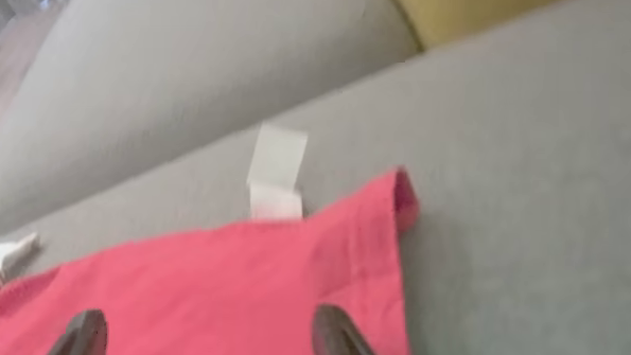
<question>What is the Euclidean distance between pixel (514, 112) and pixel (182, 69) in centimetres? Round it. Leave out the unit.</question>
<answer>38</answer>
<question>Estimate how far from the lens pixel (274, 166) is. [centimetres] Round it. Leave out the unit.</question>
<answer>29</answer>
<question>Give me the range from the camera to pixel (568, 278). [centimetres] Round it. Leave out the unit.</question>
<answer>20</answer>
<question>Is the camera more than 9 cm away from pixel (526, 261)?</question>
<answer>yes</answer>
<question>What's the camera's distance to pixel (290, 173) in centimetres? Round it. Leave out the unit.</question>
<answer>29</answer>
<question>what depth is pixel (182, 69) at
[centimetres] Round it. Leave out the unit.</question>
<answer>57</answer>
